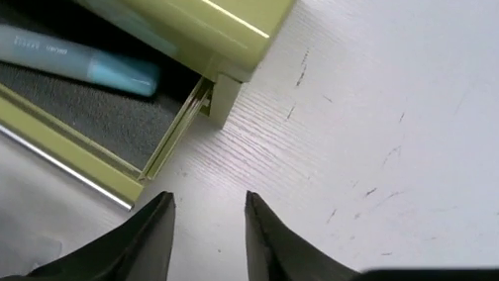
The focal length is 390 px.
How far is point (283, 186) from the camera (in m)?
0.362
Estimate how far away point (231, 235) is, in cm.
35.6
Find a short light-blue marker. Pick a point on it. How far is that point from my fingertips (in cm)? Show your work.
Where the fingertips would meet: pixel (209, 201), depth ≈ 14.9 cm
Short light-blue marker: pixel (67, 58), depth ≈ 25.6 cm
Ahead = object depth - fingertip depth = 25.6 - 14.9 = 10.7 cm
Right of the fingertips ≈ -9.9 cm
Down from the fingertips ≈ -8.3 cm
Total distance = √(ahead² + right² + down²) = √(10.7² + (-9.9)² + (-8.3)²) = 16.8 cm
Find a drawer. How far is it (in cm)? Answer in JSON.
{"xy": [28, 128], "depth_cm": 21.3}
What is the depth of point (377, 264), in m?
0.364
